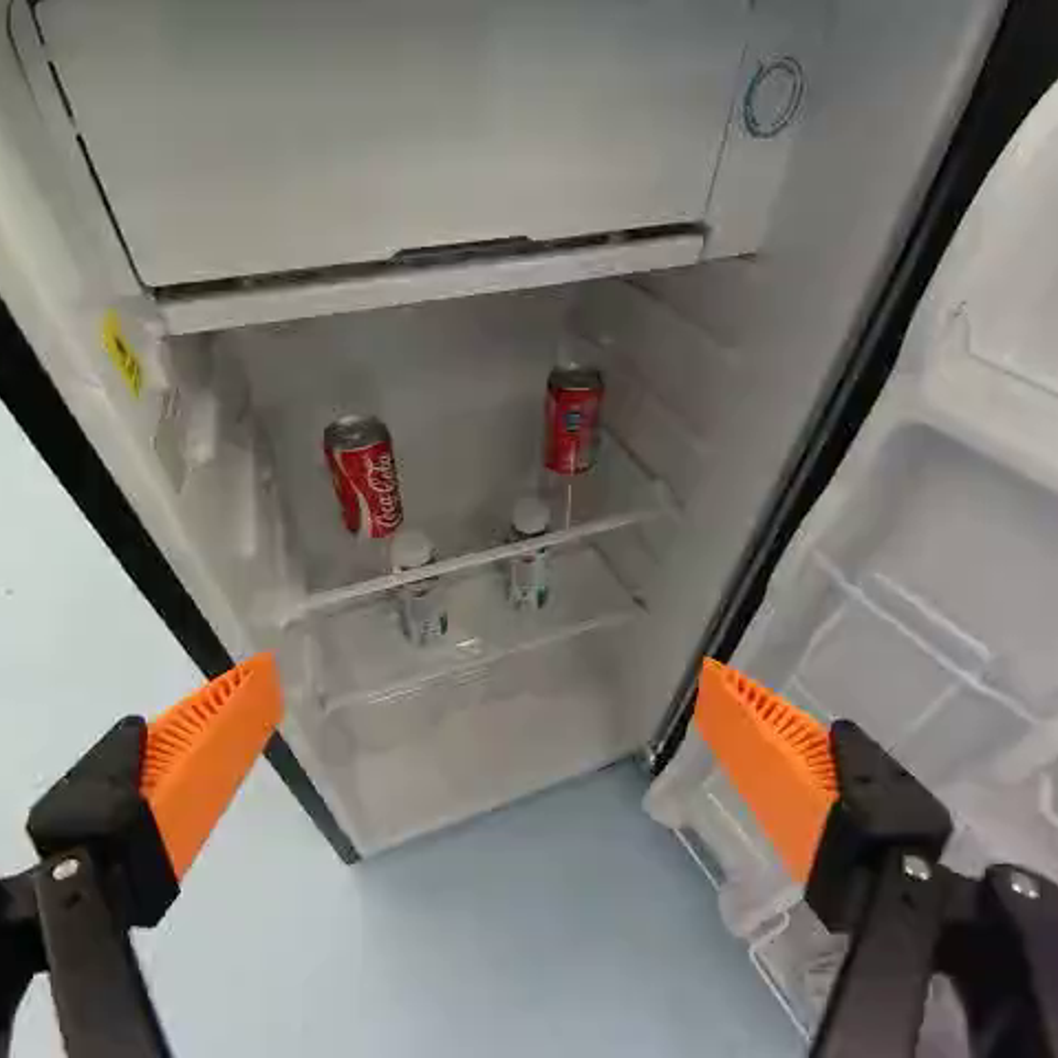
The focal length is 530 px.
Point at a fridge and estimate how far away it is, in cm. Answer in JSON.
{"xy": [854, 243], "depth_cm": 30.7}
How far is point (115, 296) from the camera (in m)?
0.24
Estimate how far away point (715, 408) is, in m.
0.45
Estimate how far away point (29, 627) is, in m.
0.92
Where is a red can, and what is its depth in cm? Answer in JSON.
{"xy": [358, 450], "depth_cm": 43.6}
